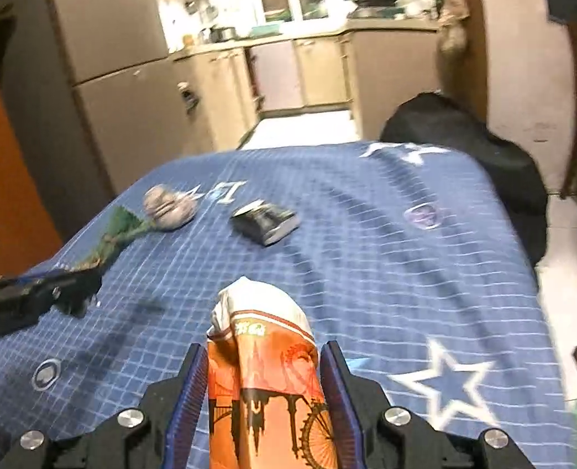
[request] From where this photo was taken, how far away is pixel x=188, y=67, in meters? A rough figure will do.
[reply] Somewhere near 1.55 meters.
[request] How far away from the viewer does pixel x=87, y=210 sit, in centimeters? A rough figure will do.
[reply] Roughly 96 centimeters from the viewpoint.
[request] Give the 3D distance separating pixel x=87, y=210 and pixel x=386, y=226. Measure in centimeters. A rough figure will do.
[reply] Looks like 98 centimeters.
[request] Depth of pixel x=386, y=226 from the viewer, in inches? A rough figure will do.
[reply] 13 inches, roughly.
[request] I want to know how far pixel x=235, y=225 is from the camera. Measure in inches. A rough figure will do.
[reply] 14 inches.
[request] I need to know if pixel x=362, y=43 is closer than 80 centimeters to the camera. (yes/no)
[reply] no
